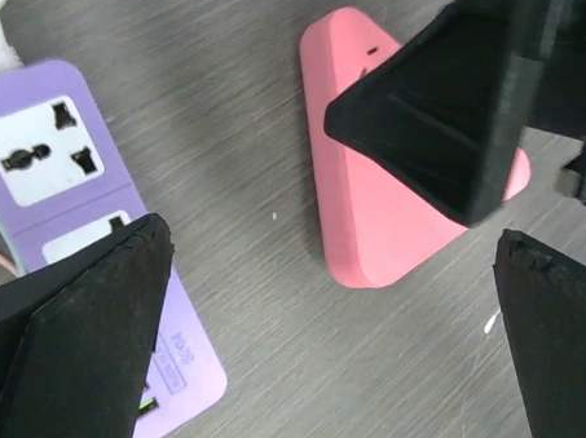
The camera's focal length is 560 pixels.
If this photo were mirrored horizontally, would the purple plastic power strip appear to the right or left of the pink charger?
right
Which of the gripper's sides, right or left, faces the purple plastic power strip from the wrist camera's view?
left
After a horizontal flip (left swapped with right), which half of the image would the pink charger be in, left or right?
left
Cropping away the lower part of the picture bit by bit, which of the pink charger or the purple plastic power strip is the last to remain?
the pink charger
